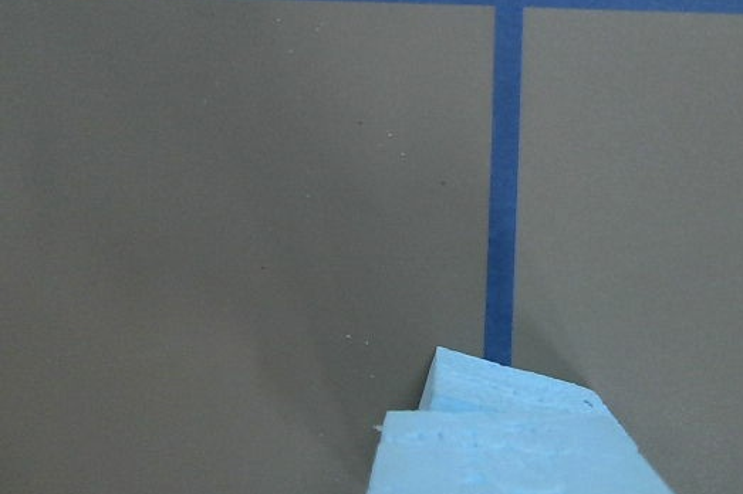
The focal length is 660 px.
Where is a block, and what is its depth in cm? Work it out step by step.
Location: (462, 479)
Opposite edges: (371, 480), (661, 480)
Apparent size = 661 - 371 = 290 px
Real size ≈ 5.5 cm
Depth = focal length · real size / apparent size = 660 · 5.5 / 290 = 12.5 cm
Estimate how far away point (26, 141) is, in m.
0.232
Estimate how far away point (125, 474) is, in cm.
23.4
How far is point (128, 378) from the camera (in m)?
0.234
